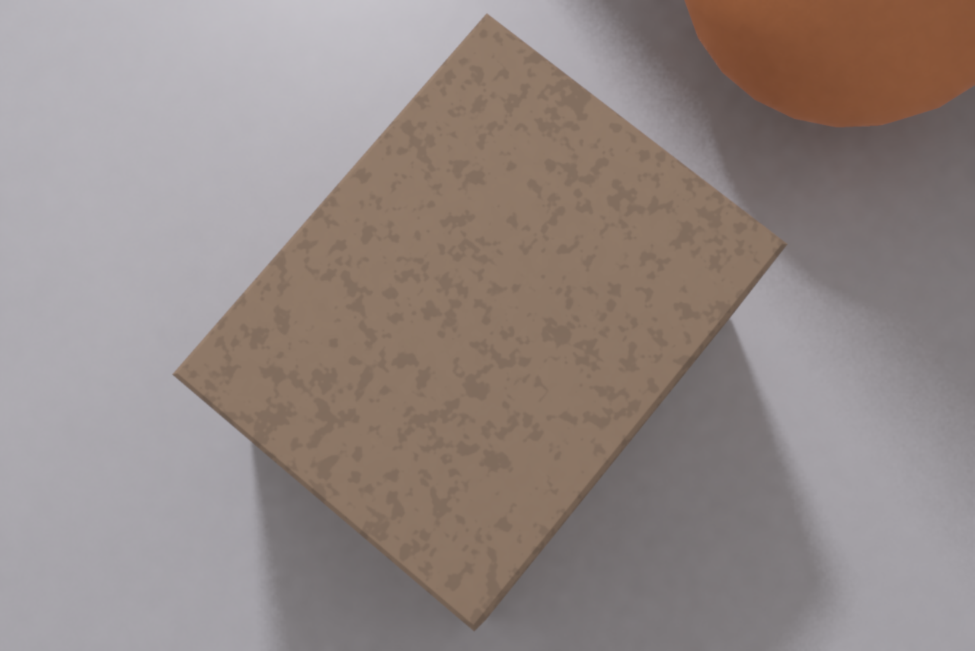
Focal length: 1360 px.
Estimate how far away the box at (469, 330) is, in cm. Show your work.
Real span: about 8.5 cm
Edges: (324, 502), (639, 131)
Span in pixels = sqrt((639 - 324)^2 + (502 - 131)^2) = 487 px
Depth = focal length * real span / span in pixels = 1360 * 8.5 / 487 = 23.7 cm
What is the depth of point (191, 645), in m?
0.294
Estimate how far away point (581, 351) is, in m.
0.235
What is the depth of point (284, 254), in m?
0.239
